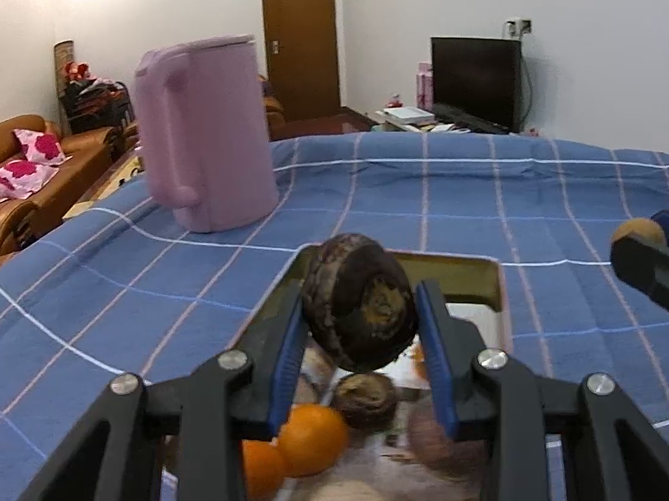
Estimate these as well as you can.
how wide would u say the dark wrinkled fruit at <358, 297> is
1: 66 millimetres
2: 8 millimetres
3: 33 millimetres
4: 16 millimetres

3

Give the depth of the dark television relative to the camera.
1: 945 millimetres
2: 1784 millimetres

2

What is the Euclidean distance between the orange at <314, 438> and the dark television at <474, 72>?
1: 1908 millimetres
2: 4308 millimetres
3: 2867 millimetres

1

